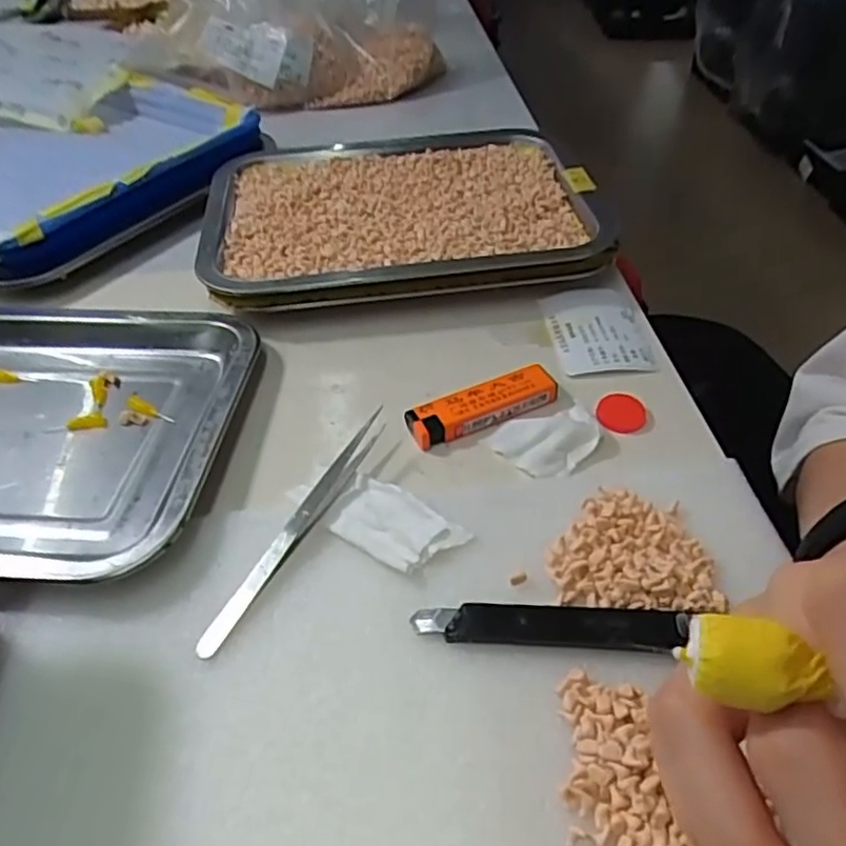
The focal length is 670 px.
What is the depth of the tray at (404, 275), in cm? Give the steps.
Edge pixels: (198, 238), (605, 199)
True span ≈ 28.5 cm
Span in pixels = √((605 - 198)² + (238 - 199)²) = 409 px
Distance = focal length × true span / span in pixels = 670 × 28.5 / 409 = 46.7 cm
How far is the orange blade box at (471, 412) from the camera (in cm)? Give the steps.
Edge pixels: (410, 432), (553, 378)
True span ≈ 8.0 cm
Span in pixels = √((553 - 410)² + (432 - 378)²) = 153 px
Distance = focal length × true span / span in pixels = 670 × 8.0 / 153 = 35.0 cm
